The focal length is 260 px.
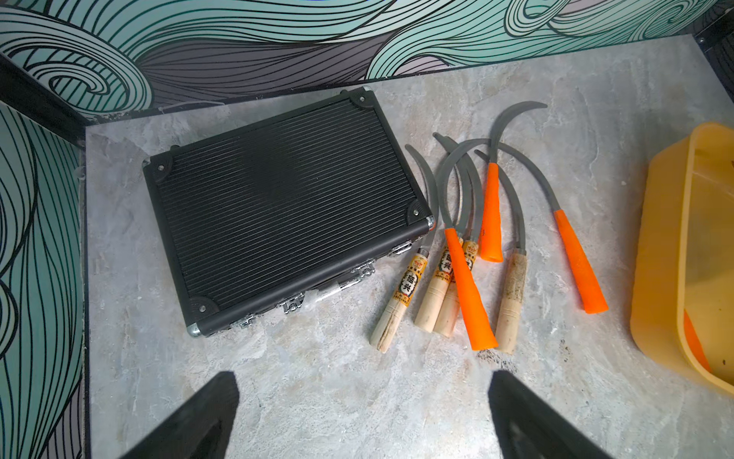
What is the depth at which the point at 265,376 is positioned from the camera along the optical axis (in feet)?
1.029

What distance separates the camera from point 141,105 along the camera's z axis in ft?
1.280

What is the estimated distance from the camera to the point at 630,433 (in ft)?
1.105

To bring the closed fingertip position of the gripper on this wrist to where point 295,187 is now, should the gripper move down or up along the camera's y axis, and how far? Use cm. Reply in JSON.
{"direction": "up", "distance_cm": 10.2}

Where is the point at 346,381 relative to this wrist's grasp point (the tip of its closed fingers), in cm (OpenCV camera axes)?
(-1.9, 12.1, 22.5)

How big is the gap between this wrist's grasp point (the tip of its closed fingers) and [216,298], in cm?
23.3

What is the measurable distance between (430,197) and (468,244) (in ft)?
0.274

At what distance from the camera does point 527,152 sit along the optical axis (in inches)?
16.71

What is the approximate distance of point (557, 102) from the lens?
45.4 cm

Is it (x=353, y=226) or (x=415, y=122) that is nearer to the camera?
(x=353, y=226)

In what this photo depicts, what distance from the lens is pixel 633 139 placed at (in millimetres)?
450

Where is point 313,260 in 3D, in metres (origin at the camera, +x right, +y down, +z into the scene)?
(-0.055, 0.028, 0.291)

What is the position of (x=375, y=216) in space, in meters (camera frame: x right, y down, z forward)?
(0.016, -0.019, 0.308)

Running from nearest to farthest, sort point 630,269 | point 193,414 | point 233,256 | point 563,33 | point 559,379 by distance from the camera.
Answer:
1. point 193,414
2. point 233,256
3. point 559,379
4. point 630,269
5. point 563,33

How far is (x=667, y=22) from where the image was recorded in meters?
0.494

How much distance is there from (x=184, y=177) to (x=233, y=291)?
0.454 feet

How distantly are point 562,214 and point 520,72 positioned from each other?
25.4 cm

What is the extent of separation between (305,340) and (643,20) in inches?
31.13

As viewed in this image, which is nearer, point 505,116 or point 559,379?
point 559,379

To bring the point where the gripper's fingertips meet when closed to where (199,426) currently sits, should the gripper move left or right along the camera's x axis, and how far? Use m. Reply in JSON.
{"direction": "left", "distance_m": 0.046}

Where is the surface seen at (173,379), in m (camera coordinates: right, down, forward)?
(-0.224, 0.161, 0.304)

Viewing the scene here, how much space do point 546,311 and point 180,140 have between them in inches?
22.61

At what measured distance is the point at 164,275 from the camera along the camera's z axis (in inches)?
12.99

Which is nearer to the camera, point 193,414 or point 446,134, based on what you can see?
point 193,414

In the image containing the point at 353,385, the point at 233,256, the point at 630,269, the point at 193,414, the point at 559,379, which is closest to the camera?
the point at 193,414

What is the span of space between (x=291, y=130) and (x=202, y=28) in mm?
162

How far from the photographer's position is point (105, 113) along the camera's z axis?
387mm
